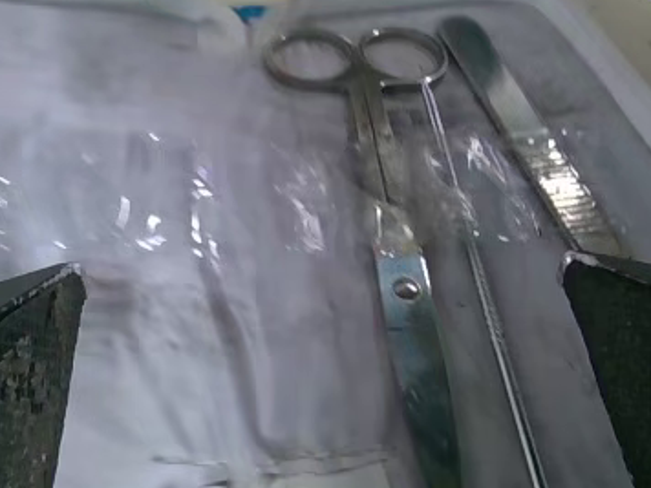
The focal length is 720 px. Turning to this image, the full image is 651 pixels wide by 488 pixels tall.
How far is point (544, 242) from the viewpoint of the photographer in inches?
5.41

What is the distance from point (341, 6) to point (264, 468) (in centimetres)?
12.8

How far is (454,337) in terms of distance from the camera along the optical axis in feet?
0.40

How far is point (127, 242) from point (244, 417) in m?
0.04

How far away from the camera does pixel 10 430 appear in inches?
2.84

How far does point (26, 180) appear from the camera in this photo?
14.3 cm

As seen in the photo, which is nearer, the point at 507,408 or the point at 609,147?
the point at 507,408

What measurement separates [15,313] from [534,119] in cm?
12.3

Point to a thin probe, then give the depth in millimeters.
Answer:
[492,337], 123 millimeters

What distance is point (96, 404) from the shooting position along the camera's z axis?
0.361 feet

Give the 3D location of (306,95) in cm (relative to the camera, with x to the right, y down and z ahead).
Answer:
(-0.5, -3.4, 16.5)

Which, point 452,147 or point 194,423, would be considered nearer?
point 194,423

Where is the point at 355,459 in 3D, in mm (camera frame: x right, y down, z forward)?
(4, 32, 108)

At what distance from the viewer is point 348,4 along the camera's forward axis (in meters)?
0.19

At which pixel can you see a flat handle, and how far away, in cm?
(529, 148), 15.6 cm

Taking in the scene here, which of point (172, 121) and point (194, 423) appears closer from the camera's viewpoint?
point (194, 423)

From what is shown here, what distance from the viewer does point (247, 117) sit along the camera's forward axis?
160 millimetres

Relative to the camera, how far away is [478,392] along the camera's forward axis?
0.12 metres

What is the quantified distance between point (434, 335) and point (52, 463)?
0.06 m
